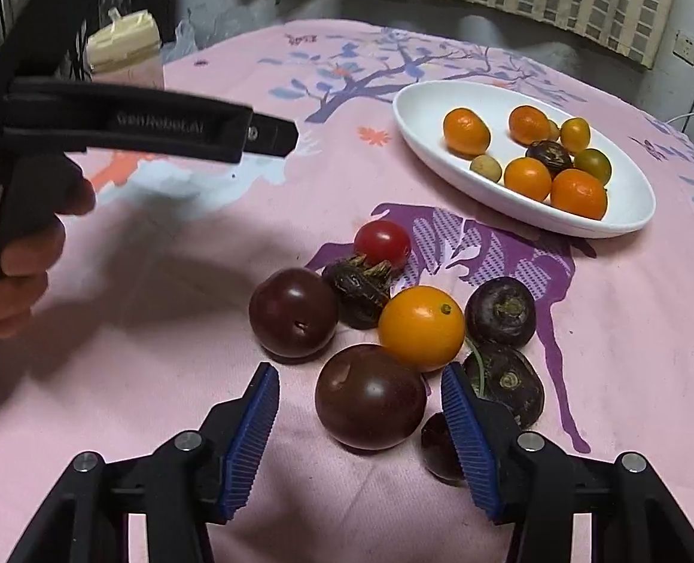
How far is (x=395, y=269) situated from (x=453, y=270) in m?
0.040

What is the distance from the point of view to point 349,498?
123 millimetres

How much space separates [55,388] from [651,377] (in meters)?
0.331

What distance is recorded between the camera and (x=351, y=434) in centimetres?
12.3

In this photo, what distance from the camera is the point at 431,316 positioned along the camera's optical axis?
145 millimetres

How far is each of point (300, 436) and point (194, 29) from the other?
152.0 centimetres

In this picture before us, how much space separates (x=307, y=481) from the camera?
0.128 metres

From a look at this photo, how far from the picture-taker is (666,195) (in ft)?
0.977

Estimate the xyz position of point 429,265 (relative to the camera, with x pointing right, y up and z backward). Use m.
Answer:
(0.048, 0.010, -0.214)

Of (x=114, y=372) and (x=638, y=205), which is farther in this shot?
(x=638, y=205)

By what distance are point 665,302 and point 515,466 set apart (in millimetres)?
232

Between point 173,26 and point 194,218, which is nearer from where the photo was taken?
point 194,218

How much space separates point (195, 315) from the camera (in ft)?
0.592

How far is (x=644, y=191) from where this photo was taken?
24.9 centimetres

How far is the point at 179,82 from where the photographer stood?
0.407 metres

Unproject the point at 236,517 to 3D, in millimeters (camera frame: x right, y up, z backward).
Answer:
(-43, -90, -115)

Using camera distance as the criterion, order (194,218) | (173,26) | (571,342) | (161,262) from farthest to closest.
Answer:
1. (173,26)
2. (194,218)
3. (161,262)
4. (571,342)

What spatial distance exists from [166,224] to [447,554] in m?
0.243

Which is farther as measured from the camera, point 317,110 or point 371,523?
point 317,110

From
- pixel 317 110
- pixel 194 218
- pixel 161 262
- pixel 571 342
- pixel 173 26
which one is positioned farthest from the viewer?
pixel 173 26

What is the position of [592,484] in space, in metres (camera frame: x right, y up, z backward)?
(0.056, -0.047, -0.062)

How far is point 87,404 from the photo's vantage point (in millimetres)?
138

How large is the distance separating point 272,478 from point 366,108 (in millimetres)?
344
